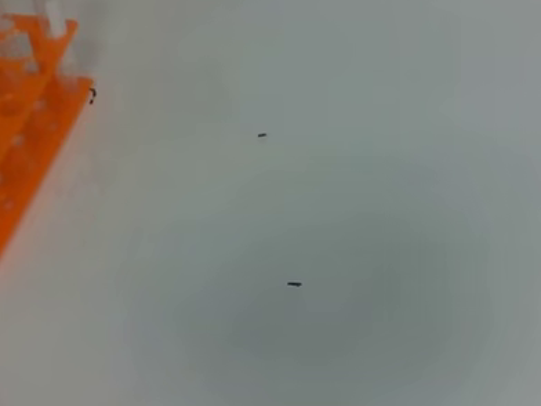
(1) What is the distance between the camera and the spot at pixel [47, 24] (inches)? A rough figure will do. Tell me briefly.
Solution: The camera is separated from the spot at pixel [47, 24] by 21 inches.
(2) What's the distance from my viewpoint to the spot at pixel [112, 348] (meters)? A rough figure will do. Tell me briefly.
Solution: Relative to the camera, the spot at pixel [112, 348] sits at a depth of 0.45 meters.
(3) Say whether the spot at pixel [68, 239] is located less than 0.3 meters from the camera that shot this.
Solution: no
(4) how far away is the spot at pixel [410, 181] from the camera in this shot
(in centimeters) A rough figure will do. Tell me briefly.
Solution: The spot at pixel [410, 181] has a depth from the camera of 52 centimeters.
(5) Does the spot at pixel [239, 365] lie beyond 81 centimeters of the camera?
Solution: no
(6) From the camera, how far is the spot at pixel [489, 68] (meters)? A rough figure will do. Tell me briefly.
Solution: Looking through the camera, the spot at pixel [489, 68] is about 0.59 meters away.
